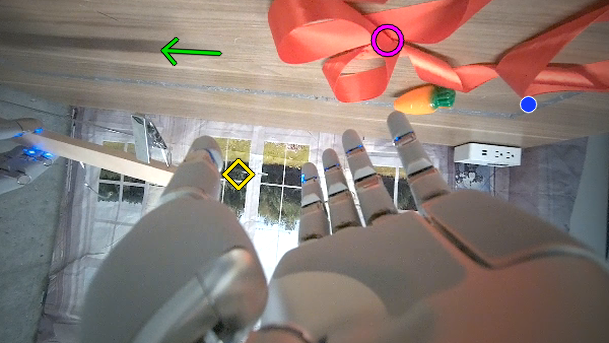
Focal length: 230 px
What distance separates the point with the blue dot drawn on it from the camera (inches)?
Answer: About 14.8 inches.
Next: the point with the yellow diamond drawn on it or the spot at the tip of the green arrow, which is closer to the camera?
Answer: The spot at the tip of the green arrow.
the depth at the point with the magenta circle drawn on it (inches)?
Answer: About 10.0 inches.
